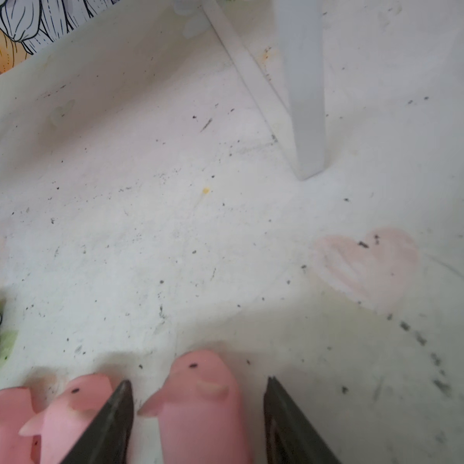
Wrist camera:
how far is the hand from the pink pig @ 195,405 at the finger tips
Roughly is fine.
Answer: 1 centimetre
